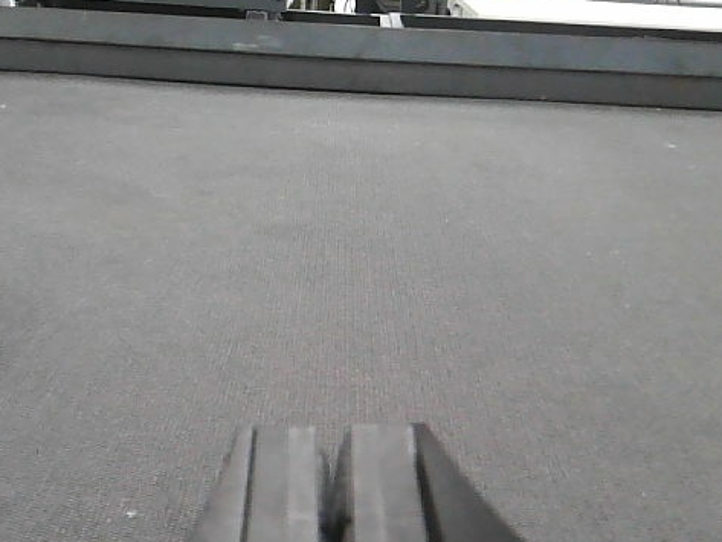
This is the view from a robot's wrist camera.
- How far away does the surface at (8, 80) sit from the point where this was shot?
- The surface at (8, 80) has a depth from the camera of 96.1cm.
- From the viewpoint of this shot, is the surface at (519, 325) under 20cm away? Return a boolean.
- false
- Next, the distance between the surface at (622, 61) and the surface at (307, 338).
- The estimated distance from the surface at (307, 338) to the surface at (622, 61) is 76.8cm.
